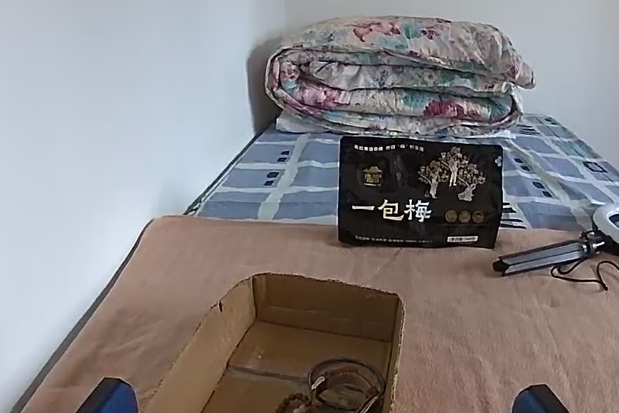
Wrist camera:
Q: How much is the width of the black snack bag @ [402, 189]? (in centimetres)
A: 14.8 cm
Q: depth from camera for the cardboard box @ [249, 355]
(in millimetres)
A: 453 mm
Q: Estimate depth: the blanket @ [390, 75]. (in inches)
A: 46.2 in
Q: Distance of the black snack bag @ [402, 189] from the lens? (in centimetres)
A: 62.8 cm
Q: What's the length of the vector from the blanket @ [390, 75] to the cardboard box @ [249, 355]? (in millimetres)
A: 964 mm
